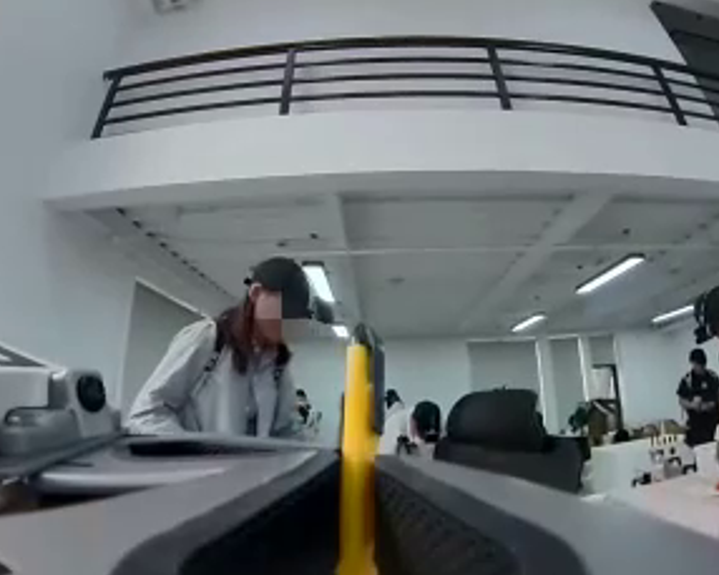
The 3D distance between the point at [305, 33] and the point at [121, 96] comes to 5.4 feet.
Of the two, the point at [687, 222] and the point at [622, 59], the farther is the point at [687, 222].
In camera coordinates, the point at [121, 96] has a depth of 8.9 feet.
